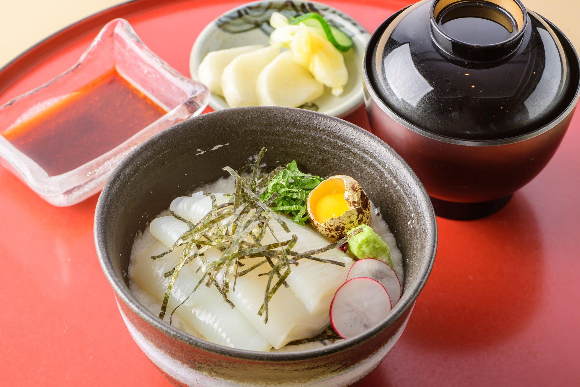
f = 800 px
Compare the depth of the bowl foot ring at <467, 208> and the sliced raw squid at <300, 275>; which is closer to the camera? sliced raw squid
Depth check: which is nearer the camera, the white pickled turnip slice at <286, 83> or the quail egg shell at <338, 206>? quail egg shell
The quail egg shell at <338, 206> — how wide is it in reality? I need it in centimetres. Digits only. 2.4
